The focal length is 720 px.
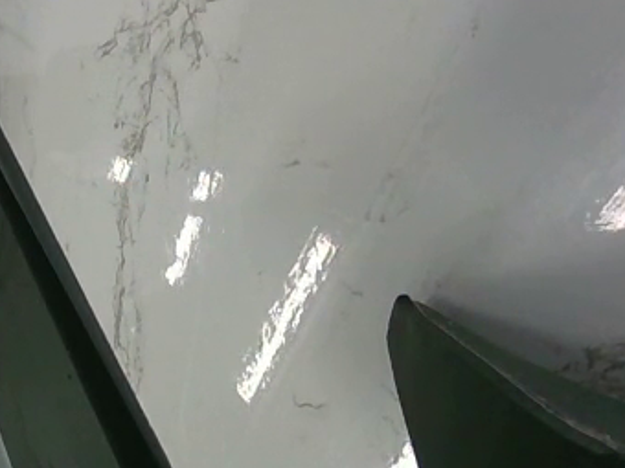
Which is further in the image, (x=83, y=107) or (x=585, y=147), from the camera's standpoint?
(x=83, y=107)

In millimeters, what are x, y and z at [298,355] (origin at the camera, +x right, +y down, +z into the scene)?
(-4, 31, 186)

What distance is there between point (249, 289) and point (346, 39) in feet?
0.242

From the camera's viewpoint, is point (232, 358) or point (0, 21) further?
point (0, 21)

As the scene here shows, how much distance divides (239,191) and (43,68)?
15.2cm

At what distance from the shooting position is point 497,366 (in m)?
0.112

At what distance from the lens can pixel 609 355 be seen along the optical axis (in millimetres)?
126

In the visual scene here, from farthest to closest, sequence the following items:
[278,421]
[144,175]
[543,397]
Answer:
1. [144,175]
2. [278,421]
3. [543,397]

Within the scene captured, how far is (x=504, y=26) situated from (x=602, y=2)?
0.017 meters

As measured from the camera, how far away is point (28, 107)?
0.318 meters

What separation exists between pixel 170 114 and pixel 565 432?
0.541 ft

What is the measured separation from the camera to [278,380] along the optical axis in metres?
0.194

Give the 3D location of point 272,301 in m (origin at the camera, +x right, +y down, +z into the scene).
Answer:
(-0.011, 0.018, 0.192)

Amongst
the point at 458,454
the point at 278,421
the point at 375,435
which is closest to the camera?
the point at 458,454

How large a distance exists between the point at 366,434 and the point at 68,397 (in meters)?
0.182

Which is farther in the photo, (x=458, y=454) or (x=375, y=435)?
(x=375, y=435)

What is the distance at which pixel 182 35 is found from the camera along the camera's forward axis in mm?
211

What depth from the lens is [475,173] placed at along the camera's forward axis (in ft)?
0.463

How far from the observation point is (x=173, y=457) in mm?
243

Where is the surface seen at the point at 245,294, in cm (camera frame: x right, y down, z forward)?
(-1.9, 1.7, 20.1)

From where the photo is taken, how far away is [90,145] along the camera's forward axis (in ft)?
0.881

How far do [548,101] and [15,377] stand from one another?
315 millimetres

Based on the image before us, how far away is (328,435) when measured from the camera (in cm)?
18.1
